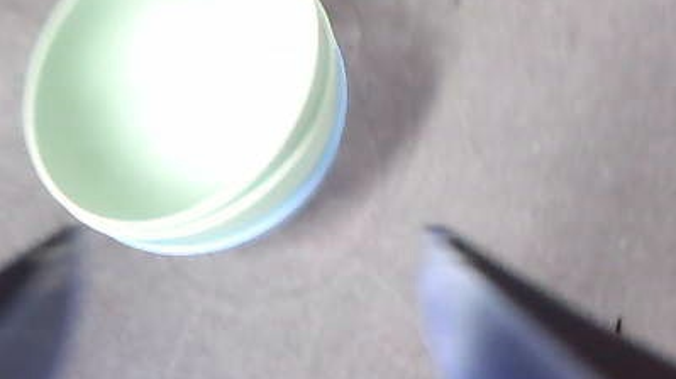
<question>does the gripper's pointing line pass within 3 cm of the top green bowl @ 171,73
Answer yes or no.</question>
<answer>no</answer>
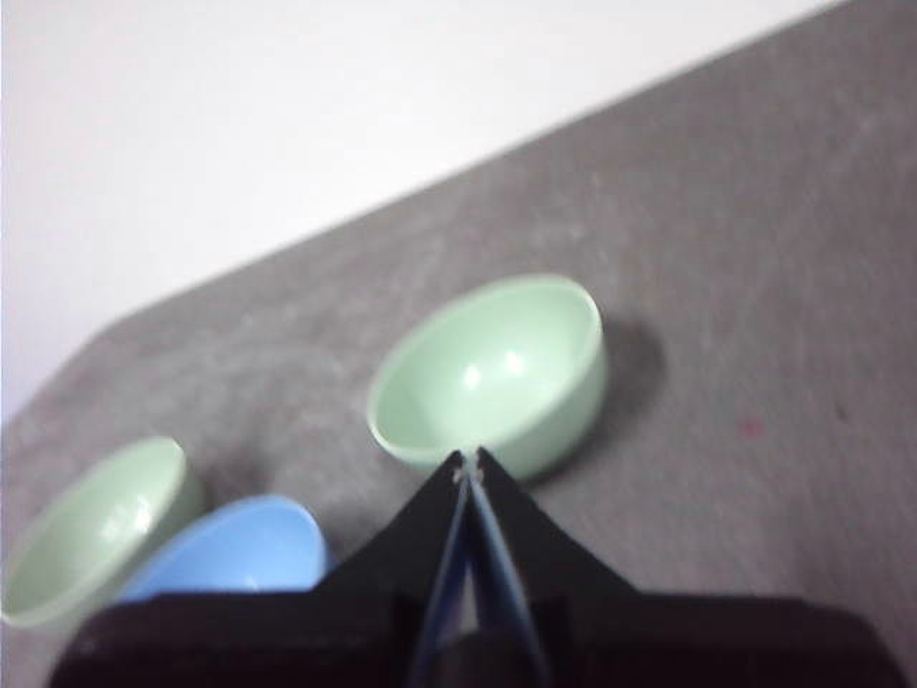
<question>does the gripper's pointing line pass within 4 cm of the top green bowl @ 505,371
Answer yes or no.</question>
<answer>no</answer>
